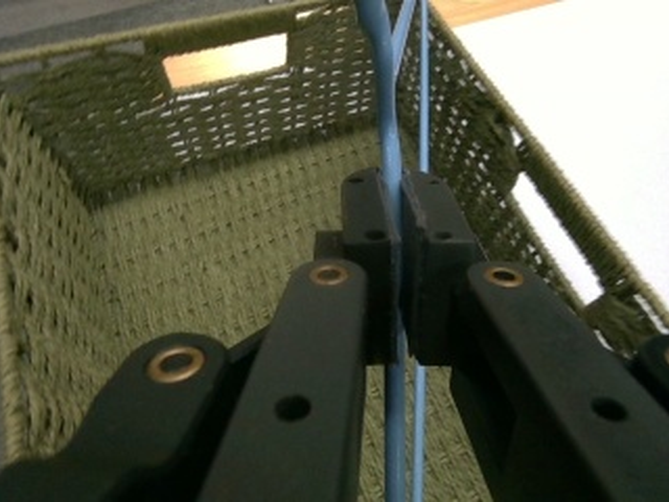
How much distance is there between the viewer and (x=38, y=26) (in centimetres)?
130.3

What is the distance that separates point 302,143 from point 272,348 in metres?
0.319

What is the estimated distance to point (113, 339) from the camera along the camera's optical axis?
291mm

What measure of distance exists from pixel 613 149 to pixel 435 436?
0.297 metres

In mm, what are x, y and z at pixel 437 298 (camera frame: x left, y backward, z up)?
(-21, -88, -9)

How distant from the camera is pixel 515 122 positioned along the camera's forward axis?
0.244 metres

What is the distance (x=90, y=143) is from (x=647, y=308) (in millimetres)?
335

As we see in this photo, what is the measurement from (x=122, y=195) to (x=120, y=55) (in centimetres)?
10.2

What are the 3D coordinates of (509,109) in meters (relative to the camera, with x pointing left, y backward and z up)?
(-0.098, -0.248, 0.079)

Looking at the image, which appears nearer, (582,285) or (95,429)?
(95,429)

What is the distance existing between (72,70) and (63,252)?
0.337ft

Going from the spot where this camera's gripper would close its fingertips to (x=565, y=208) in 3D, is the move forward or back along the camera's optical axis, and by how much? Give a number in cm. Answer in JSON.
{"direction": "forward", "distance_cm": 11.4}

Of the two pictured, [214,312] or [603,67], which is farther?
[603,67]

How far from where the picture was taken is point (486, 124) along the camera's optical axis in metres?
0.268

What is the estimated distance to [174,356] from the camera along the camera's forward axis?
0.220 feet

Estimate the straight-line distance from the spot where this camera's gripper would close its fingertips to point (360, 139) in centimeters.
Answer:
28.0

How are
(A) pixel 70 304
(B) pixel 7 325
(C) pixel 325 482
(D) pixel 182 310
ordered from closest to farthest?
(C) pixel 325 482
(B) pixel 7 325
(A) pixel 70 304
(D) pixel 182 310

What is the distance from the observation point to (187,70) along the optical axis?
0.397m

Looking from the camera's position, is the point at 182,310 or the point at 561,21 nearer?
the point at 182,310

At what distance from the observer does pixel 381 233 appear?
0.300ft

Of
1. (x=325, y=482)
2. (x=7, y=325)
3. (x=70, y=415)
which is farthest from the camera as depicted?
(x=70, y=415)

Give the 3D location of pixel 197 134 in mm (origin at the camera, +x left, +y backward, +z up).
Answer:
(98, -332, 83)

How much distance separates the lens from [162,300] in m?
0.304

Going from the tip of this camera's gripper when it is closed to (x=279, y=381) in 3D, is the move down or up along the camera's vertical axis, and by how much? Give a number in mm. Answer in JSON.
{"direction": "down", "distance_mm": 21}

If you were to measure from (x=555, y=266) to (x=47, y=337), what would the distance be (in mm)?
266

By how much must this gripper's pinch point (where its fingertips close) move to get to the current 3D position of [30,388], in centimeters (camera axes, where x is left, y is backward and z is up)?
(13.6, -8.6, -6.1)

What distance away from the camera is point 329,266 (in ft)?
0.272
